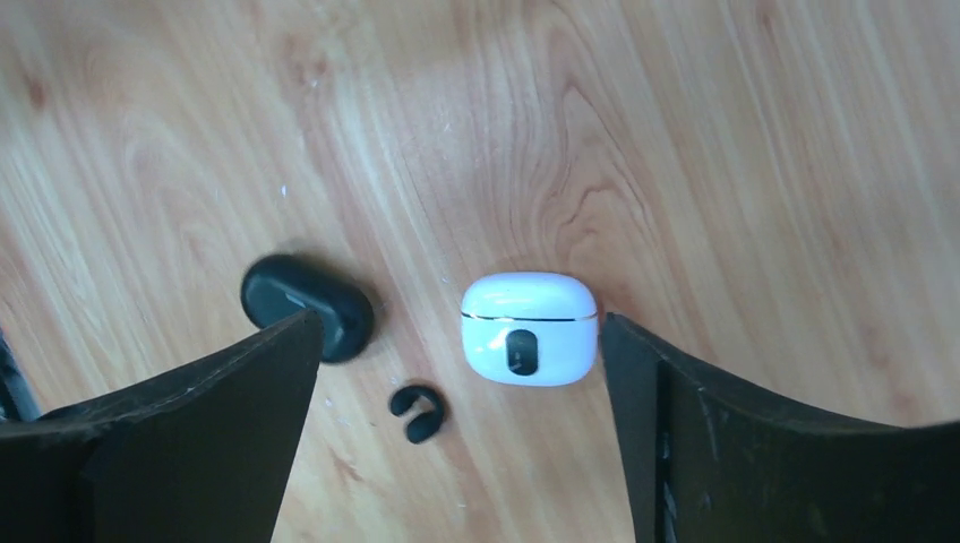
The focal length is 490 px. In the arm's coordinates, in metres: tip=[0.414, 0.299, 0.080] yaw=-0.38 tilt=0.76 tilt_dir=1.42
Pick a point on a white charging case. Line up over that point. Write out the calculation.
White charging case: at (528, 310)
Spot straight below the gripper: (483, 300)
Gap right in the image ≈ 0.017 m
Gap up in the image ≈ -0.003 m
Image right, in the arm's axes = (cos(yaw), sin(yaw)) = (cos(-0.38), sin(-0.38)) = (0.929, -0.371)
Image up, in the arm's axes = (-sin(yaw), cos(yaw)) = (0.371, 0.929)
Move = gap right × image right + gap up × image up = 0.017 × (0.929, -0.371) + (-0.003) × (0.371, 0.929) = (0.015, -0.009) m
Target = tip + move = (0.414, 0.299) + (0.015, -0.009) = (0.429, 0.290) m
Length of the move = √(0.015² + (-0.009)²) = 0.017 m
Lined up before moving (within 0.02 m)? 0.017 < 0.02, so yes
